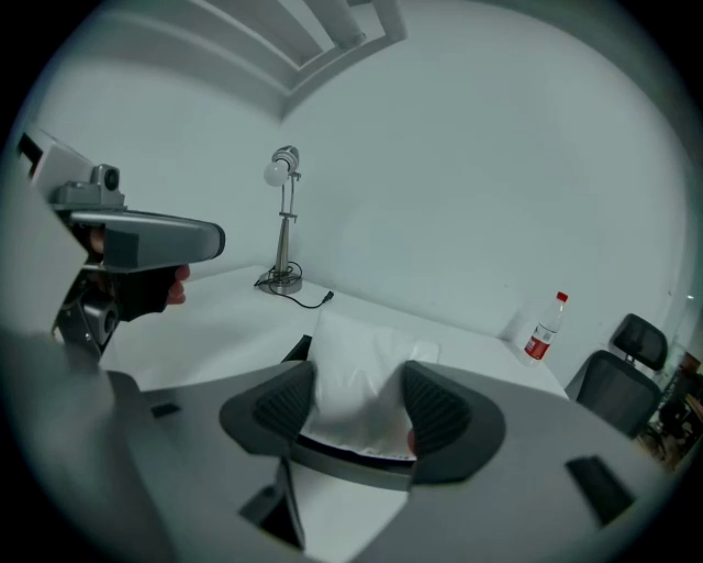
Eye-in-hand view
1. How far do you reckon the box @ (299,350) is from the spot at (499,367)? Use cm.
47.8 cm.
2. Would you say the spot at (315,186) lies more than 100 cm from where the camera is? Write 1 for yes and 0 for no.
0
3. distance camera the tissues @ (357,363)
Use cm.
9.6 cm.
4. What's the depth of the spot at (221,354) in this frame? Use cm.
24.5 cm.
